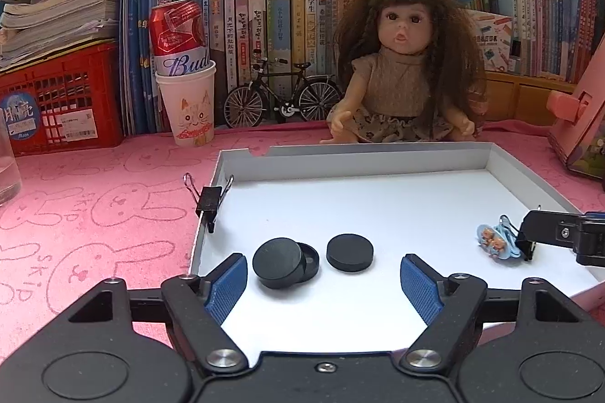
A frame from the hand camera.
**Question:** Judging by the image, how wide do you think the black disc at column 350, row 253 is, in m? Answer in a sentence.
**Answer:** A gripper closing on the black disc at column 350, row 253 needs an opening of about 0.033m.

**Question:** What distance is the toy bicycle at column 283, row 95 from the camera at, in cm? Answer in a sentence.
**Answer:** The toy bicycle at column 283, row 95 sits 48.1cm from the camera.

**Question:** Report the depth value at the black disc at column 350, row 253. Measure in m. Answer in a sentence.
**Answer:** The black disc at column 350, row 253 is at a depth of 0.231m.

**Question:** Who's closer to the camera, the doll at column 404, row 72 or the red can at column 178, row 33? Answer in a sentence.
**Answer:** Checking the doll at column 404, row 72 against the red can at column 178, row 33, the one with less depth is the red can.

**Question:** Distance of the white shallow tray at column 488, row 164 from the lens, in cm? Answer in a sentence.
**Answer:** The depth of the white shallow tray at column 488, row 164 is 36.9cm.

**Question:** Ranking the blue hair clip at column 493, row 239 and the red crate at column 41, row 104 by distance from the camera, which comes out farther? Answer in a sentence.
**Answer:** Comparing the red crate at column 41, row 104 and the blue hair clip at column 493, row 239, the more distant object is the red crate.

